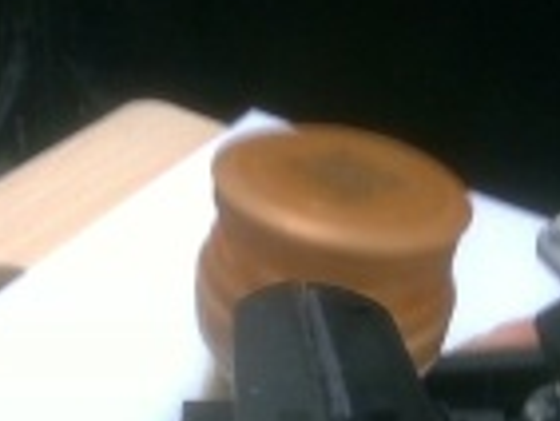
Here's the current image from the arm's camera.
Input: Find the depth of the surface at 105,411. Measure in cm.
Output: 39.9 cm
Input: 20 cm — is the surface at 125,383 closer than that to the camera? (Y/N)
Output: N
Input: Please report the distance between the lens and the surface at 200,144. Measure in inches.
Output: 25.3 in
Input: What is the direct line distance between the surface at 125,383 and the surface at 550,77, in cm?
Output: 67.2 cm
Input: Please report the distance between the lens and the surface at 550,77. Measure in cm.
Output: 94.0 cm
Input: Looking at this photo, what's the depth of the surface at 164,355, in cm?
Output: 43.4 cm
